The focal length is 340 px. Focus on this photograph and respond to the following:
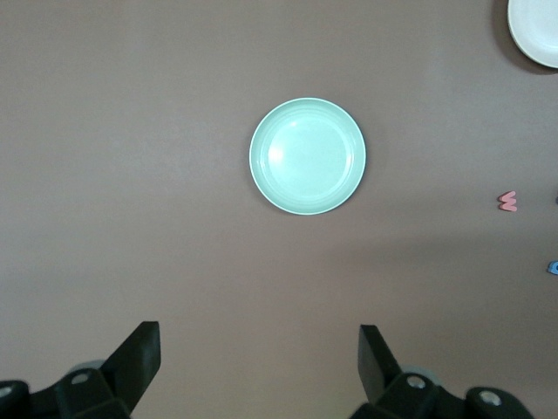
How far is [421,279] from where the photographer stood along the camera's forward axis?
2.044ft

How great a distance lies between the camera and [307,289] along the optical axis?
0.636m

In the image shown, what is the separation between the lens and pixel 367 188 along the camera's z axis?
60.9 cm

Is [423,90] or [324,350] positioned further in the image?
[324,350]

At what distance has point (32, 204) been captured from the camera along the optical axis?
643mm

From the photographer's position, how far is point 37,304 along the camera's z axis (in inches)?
26.26

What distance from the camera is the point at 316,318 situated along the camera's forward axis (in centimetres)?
64.2

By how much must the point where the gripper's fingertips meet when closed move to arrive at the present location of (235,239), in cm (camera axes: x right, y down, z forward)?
(-7.5, -1.3, 46.8)

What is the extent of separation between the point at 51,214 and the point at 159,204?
21.3 centimetres

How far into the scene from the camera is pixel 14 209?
0.645 metres

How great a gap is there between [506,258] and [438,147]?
0.787 ft

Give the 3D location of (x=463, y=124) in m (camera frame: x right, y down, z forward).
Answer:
(0.318, -0.156, 0.588)

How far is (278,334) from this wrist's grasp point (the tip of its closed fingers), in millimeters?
515

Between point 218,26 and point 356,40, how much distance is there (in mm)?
242

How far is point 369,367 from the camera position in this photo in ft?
0.437

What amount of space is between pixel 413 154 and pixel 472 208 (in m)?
0.144

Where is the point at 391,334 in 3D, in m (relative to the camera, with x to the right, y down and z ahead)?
(0.207, 0.230, 0.638)

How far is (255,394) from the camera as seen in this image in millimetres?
667

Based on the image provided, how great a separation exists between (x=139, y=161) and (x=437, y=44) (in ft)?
1.857

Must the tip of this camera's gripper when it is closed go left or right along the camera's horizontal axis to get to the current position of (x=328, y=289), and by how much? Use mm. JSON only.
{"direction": "right", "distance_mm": 98}

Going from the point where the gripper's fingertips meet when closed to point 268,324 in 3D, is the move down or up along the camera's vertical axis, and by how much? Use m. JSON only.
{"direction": "down", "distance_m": 0.151}

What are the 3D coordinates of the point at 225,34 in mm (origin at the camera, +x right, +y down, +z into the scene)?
(-99, -314, 590)

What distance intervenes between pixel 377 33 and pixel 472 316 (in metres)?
0.539

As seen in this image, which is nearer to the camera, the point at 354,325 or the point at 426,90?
the point at 426,90
